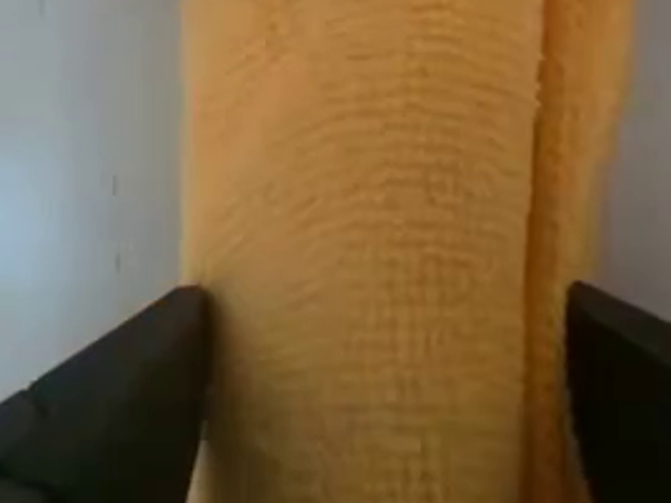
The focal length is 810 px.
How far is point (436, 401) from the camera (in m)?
0.093
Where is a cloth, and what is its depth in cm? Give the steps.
Position in the image: (406, 36)
Edges: (184, 170), (602, 170)
Apparent span = 602 - 184 = 418 px
Real span ~ 5.5 cm
Depth = focal length * real span / apparent span = 810 * 5.5 / 418 = 10.7 cm
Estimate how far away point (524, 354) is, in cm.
9.8
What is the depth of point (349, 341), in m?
0.095
